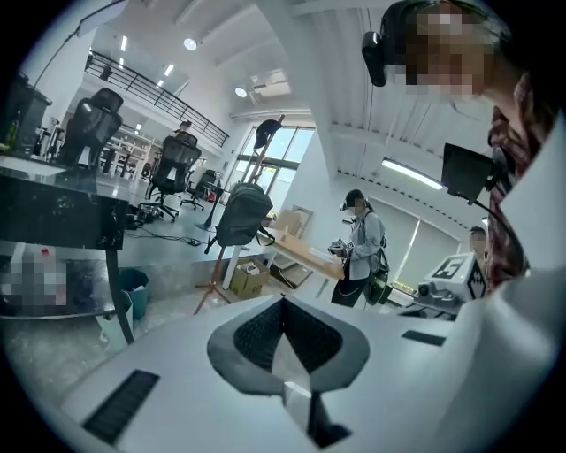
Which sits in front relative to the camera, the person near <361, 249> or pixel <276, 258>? The person near <361, 249>, I think.
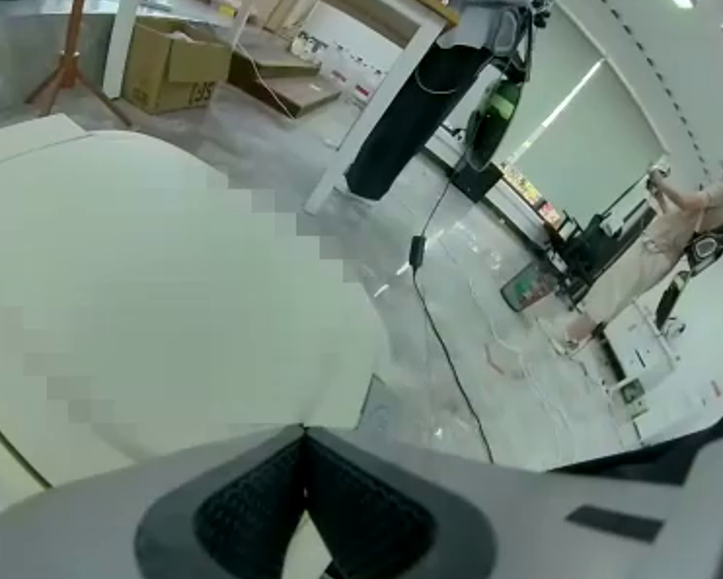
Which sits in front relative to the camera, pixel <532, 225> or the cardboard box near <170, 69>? The cardboard box near <170, 69>, I think.
